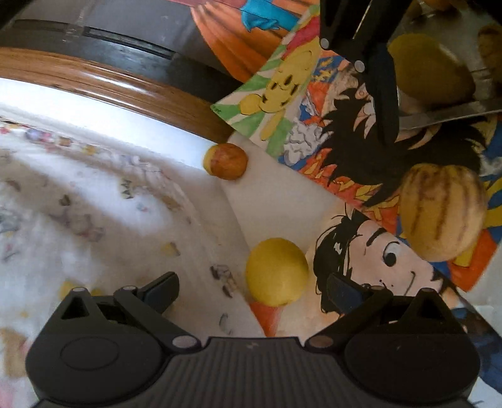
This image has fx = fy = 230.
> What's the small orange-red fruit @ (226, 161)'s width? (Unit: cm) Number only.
6
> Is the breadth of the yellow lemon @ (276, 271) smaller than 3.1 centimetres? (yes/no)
No.
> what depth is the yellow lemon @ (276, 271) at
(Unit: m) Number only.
0.18
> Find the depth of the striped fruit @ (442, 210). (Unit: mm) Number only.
77
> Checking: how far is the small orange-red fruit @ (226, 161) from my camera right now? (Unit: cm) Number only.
38
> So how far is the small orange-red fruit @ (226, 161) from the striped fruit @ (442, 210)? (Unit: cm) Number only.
34
